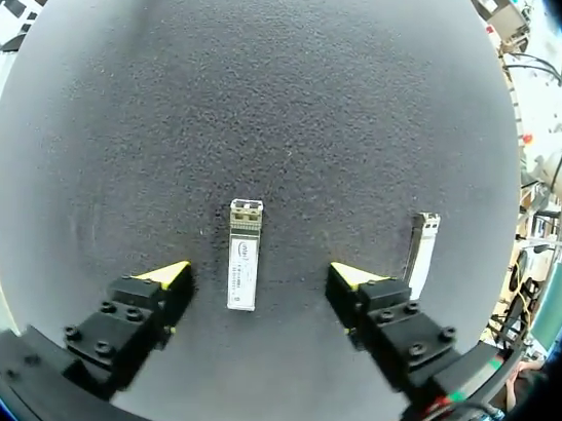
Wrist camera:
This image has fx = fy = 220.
Depth of the small silver optical module located at (244,256) from the viewer? Round it.
9 cm.
